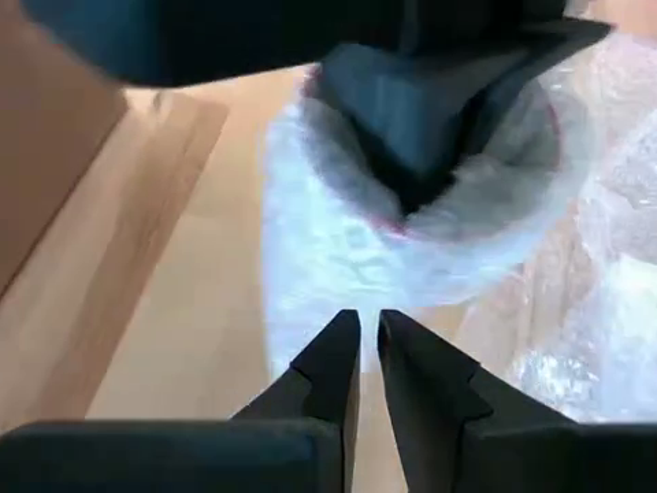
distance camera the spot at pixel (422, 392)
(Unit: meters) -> 0.072 meters
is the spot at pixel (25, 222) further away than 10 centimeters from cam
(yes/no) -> yes
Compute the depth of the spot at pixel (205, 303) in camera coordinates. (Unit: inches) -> 8.8 inches
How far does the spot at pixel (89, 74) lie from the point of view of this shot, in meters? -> 0.226 meters
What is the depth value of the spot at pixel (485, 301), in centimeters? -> 23.2 centimeters
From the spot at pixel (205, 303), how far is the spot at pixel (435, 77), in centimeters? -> 15.8 centimeters
